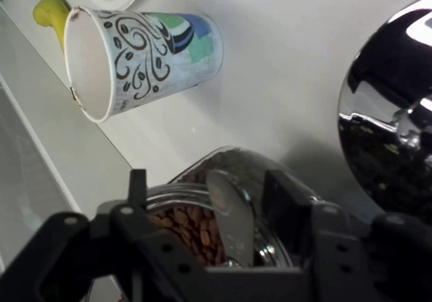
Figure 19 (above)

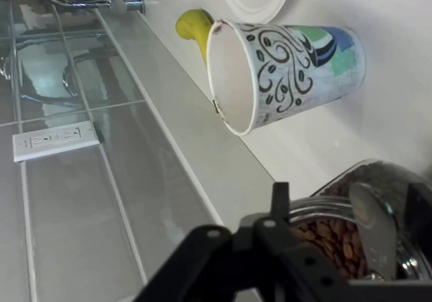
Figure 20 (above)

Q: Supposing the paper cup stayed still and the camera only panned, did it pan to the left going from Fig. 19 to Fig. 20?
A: yes
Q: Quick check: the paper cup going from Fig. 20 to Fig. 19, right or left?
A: left
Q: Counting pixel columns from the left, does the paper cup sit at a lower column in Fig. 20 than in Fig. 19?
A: no
